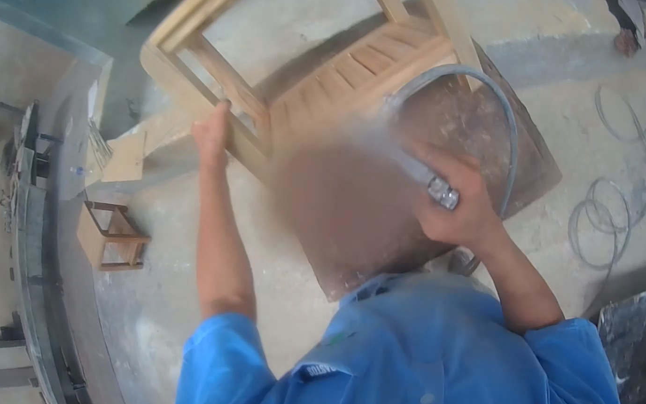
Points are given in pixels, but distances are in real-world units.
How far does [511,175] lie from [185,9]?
52.4cm

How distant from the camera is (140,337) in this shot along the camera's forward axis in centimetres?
218.4

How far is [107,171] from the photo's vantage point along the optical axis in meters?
1.54

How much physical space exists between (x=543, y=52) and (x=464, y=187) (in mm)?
1233

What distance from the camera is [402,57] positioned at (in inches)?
19.96

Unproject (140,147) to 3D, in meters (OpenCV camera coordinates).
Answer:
(-1.018, -0.290, 1.361)

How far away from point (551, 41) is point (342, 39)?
89.2 cm

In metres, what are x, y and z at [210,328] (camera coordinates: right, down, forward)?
(-0.130, 0.149, 0.296)

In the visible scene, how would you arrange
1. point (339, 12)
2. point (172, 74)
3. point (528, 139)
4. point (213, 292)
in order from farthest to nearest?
point (339, 12) → point (528, 139) → point (172, 74) → point (213, 292)

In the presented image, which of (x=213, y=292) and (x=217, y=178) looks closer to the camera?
(x=213, y=292)

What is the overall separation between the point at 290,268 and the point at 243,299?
3.847 feet

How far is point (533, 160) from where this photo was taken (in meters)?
0.60

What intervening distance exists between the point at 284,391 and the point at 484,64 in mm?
871

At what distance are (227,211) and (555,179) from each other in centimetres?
78.1

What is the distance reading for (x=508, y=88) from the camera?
0.65 metres

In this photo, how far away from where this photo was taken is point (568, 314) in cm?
97.9

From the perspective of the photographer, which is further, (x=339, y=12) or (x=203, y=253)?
(x=339, y=12)

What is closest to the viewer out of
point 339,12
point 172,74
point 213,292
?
point 213,292

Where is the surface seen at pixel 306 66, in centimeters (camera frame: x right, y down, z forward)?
(-5.3, -43.5, 85.9)

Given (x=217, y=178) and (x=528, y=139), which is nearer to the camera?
(x=217, y=178)

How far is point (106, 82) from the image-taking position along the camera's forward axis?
6.011 feet

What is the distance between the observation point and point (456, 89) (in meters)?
0.69

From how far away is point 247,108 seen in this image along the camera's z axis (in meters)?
0.72
